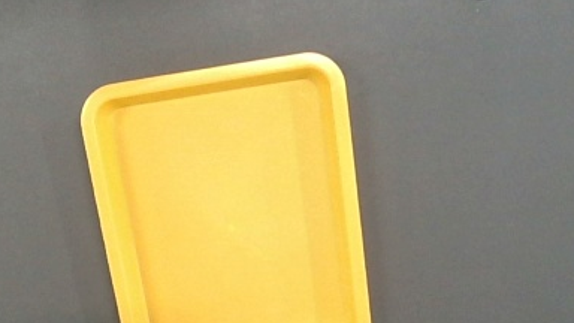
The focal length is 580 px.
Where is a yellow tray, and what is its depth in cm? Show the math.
Position in the image: (223, 165)
Opposite edges: (105, 243), (358, 205)
Apparent span = sqrt((358 - 105)^2 + (243 - 205)^2) = 256 px
Actual span: about 26.6 cm
Distance = focal length * actual span / apparent span = 580 * 26.6 / 256 = 60.3 cm
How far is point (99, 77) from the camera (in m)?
0.603
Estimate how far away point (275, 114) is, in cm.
60.2
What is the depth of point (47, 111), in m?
0.613
